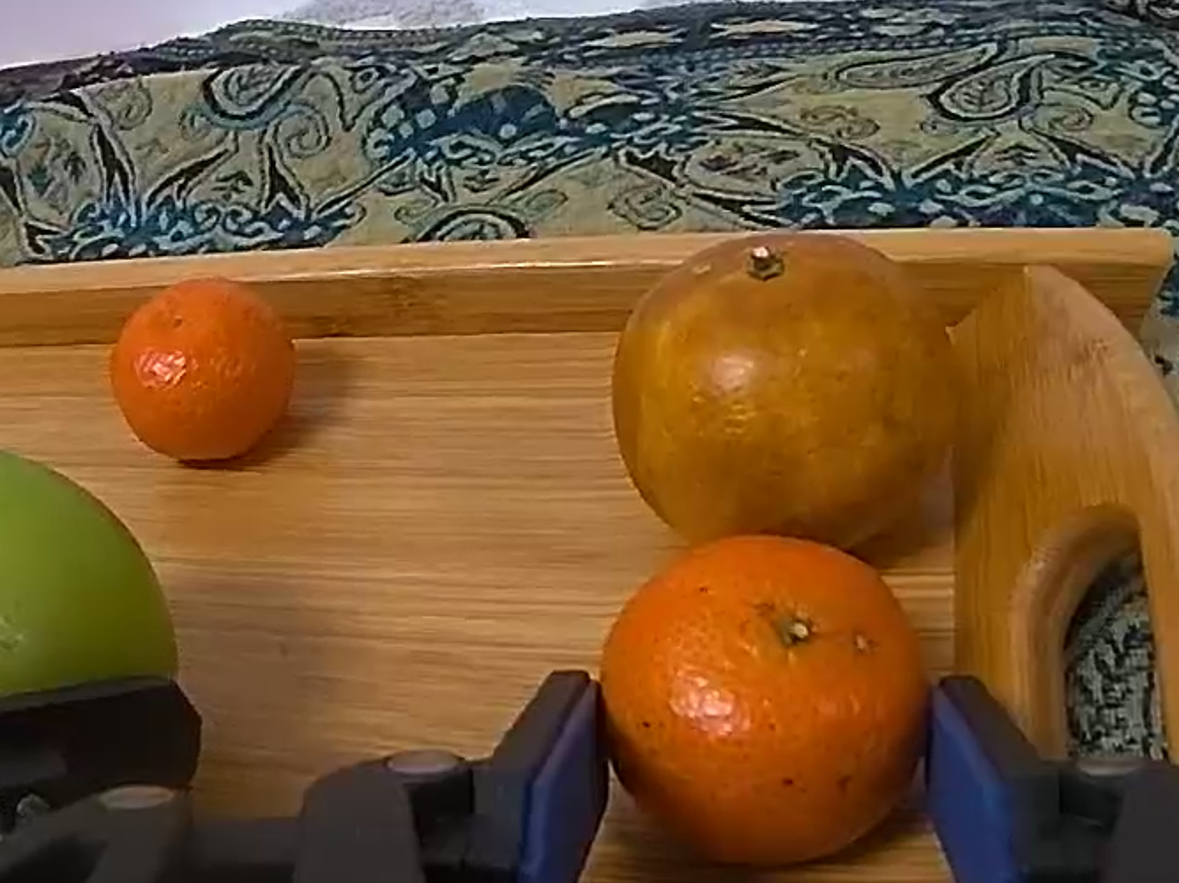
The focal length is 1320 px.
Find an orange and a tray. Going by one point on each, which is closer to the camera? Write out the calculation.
Orange: at (760, 675), depth ≈ 13.4 cm
Tray: at (437, 539), depth ≈ 22.2 cm
Comparison: 13.4 < 22.2
Answer: orange
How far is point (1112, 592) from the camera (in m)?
0.195
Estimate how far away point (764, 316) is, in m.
0.190
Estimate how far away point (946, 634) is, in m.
0.195
